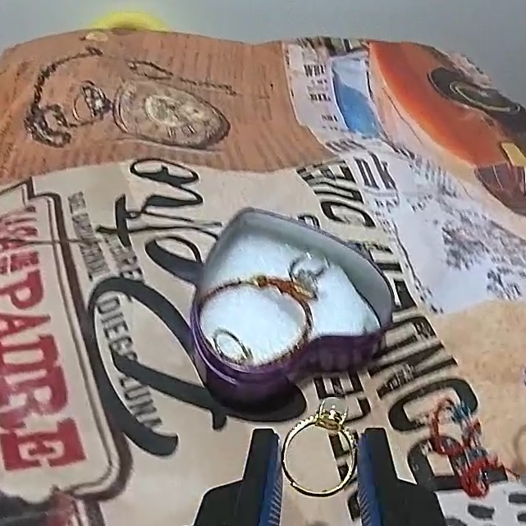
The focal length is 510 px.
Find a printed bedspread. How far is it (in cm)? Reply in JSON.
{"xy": [26, 413], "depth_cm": 20.4}
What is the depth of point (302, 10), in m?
1.209
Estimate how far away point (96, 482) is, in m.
0.196
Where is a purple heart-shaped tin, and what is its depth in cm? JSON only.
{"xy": [240, 384], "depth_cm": 23.1}
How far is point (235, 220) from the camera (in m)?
0.271
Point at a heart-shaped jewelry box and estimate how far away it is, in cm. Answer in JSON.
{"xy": [290, 303], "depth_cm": 24.9}
